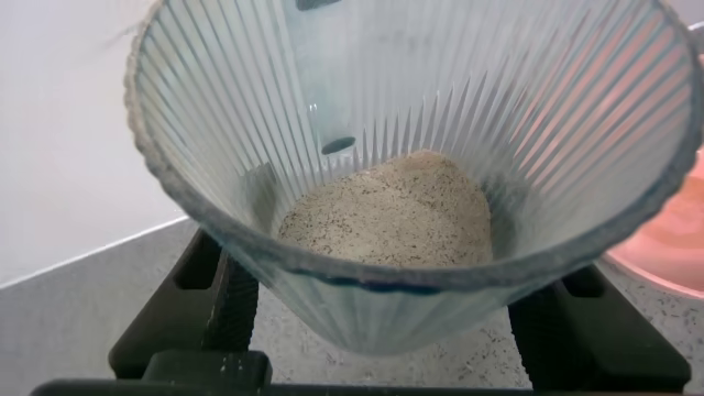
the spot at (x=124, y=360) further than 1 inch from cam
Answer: Yes.
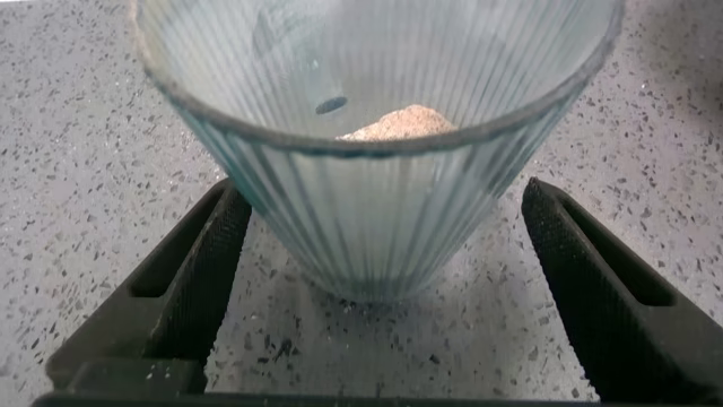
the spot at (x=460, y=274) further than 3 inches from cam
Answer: Yes.
